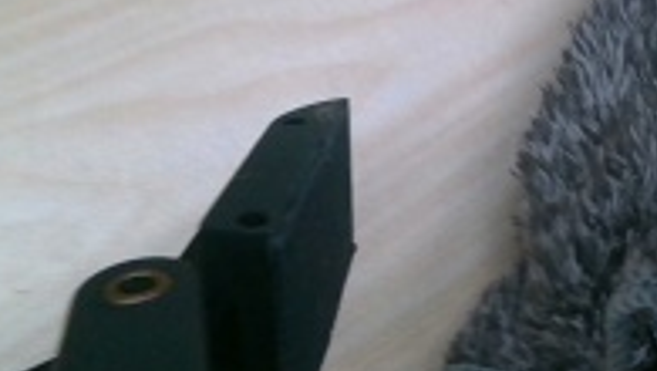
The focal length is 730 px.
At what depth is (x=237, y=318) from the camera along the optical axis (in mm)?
78

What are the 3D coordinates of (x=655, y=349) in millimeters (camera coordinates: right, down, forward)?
(65, 33, 140)

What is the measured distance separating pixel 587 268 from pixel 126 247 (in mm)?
89

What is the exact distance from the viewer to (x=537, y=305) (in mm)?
137

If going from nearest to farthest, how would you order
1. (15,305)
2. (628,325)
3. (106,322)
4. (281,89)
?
1. (106,322)
2. (628,325)
3. (15,305)
4. (281,89)

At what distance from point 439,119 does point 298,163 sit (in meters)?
0.085

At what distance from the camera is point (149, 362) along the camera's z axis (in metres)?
0.064

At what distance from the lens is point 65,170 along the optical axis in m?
0.160

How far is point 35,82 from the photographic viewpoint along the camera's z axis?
0.553 ft

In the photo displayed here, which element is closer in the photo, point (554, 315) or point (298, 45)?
point (554, 315)

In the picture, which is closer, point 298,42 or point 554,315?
point 554,315

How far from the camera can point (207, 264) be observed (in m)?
0.077

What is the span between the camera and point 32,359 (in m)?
0.144

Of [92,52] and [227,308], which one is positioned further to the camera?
[92,52]

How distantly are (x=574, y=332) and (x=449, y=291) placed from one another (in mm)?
28

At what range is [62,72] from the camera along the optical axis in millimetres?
170

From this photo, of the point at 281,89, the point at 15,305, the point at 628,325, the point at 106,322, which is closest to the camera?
the point at 106,322

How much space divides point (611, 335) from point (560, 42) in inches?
3.25

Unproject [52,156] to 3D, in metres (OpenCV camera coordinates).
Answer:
(-0.055, -0.006, 0.161)

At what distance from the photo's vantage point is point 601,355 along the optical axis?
0.130 m

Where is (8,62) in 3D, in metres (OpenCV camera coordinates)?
(-0.068, -0.027, 0.170)

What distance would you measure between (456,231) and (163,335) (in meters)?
0.098

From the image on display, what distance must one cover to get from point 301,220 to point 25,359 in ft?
0.277
